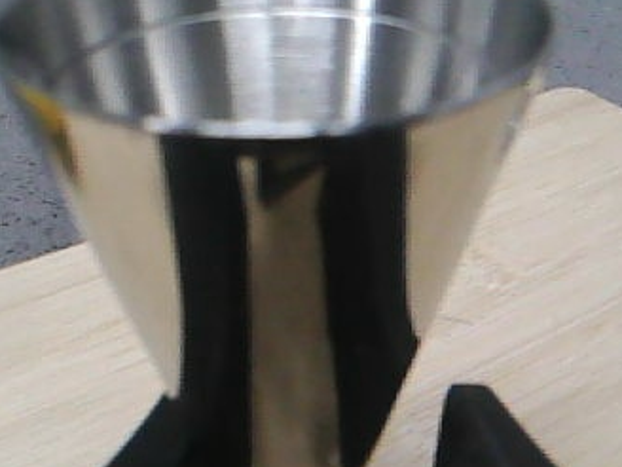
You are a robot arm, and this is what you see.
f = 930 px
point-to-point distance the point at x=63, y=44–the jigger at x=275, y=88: 2.4 cm
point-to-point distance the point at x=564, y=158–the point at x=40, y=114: 24.4 cm
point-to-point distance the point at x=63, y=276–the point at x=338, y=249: 18.6 cm
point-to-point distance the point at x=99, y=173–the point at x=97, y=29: 3.1 cm
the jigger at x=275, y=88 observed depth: 10.2 cm
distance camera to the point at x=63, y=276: 24.1 cm
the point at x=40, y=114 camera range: 6.7 cm
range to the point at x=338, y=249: 6.7 cm
